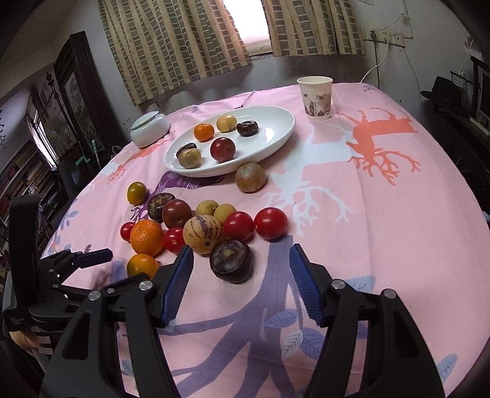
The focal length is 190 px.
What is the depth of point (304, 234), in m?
0.177
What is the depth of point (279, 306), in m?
0.136
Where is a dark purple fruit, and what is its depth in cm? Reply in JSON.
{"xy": [231, 260], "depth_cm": 16.0}
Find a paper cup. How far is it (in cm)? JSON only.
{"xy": [315, 98], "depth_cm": 30.0}
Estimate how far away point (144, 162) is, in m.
0.436
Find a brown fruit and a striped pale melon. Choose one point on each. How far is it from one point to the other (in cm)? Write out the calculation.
Brown fruit: at (250, 177), depth ≈ 23.3 cm
Striped pale melon: at (203, 230), depth ≈ 17.2 cm
Difference across the image ≈ 7.3 cm
Depth difference = 23.3 - 17.2 = 6.1 cm
Total distance = sqrt(difference across the image^2 + depth difference^2) = sqrt(7.3^2 + 6.1^2) = 9.5 cm
